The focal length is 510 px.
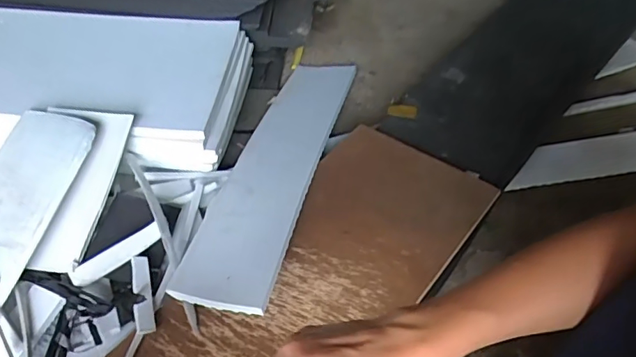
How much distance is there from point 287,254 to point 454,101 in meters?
0.419

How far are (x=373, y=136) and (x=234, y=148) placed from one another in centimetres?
23.5

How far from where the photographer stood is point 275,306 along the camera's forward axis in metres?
0.594

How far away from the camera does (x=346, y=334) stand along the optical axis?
341mm

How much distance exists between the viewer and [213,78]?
2.568 feet

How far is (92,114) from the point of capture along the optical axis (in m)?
0.676

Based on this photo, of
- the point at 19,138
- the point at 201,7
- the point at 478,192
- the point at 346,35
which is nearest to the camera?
the point at 19,138

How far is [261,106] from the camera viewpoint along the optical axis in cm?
93.0

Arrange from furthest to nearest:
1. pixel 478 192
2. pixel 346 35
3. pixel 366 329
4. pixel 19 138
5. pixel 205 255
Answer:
pixel 346 35
pixel 478 192
pixel 19 138
pixel 205 255
pixel 366 329

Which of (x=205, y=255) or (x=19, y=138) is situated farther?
(x=19, y=138)

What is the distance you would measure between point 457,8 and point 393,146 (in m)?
0.651

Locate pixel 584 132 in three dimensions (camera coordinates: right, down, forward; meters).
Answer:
(0.469, -0.081, 0.967)

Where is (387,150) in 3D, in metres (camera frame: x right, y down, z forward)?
(0.102, -0.041, 0.779)

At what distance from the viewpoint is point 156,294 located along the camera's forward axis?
60.3 cm

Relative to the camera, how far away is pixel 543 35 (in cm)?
114.6

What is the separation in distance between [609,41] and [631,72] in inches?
4.21

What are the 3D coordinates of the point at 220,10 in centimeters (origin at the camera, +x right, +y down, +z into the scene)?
(-16.6, -28.4, 86.3)

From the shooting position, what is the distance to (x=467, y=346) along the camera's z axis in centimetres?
34.0

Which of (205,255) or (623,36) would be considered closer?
(205,255)

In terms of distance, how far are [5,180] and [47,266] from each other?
12.9 centimetres

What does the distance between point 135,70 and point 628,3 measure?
1.083 m

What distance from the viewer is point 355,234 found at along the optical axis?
26.51 inches

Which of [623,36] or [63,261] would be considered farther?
[623,36]
